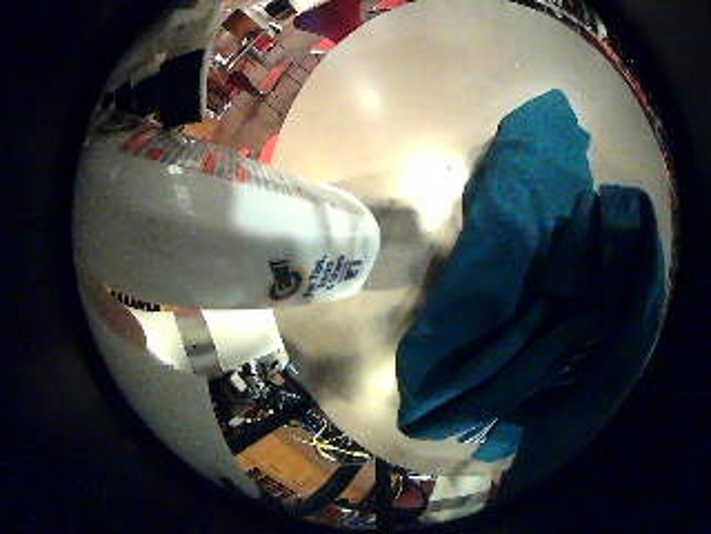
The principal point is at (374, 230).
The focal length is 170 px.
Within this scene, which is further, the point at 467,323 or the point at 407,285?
the point at 407,285

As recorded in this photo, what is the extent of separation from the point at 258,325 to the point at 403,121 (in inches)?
12.78

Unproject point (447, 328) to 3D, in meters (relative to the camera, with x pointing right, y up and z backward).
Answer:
(0.037, -0.057, -0.075)

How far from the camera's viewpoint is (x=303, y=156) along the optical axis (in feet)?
0.558

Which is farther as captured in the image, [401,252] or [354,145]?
[354,145]

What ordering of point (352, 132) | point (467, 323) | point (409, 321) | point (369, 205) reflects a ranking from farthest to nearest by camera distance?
point (352, 132) > point (369, 205) > point (409, 321) > point (467, 323)

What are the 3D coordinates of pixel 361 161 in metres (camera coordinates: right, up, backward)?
(-0.015, 0.052, -0.141)

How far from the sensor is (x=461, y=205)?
0.347ft

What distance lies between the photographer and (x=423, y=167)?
120 millimetres

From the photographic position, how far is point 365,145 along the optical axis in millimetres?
142

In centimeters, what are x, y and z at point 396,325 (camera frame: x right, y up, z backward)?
(1.3, -7.5, -10.6)

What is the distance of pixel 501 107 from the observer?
10.3 cm

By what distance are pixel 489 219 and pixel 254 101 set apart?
11.809 ft

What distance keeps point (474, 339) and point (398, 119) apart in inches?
6.70

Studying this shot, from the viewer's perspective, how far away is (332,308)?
12.6cm

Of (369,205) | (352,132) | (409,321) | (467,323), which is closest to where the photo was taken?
(467,323)

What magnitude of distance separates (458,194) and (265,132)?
2.352 meters

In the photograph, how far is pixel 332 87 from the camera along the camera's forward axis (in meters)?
0.180

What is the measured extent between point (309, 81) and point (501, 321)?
0.355 meters

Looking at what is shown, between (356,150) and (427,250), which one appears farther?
(356,150)

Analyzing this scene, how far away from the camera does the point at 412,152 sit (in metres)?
0.125

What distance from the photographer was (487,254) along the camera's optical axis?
73 millimetres

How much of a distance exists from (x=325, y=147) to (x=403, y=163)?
0.087m
